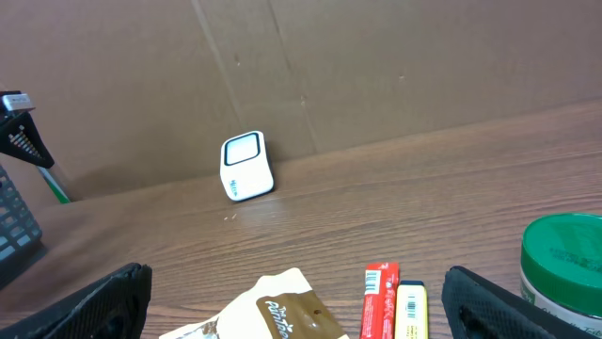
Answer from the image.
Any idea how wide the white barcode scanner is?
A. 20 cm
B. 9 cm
B
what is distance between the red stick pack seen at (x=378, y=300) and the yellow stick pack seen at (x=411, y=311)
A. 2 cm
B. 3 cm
B
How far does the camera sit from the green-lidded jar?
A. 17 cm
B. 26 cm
A
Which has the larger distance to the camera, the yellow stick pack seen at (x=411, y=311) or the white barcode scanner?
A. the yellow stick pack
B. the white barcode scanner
B
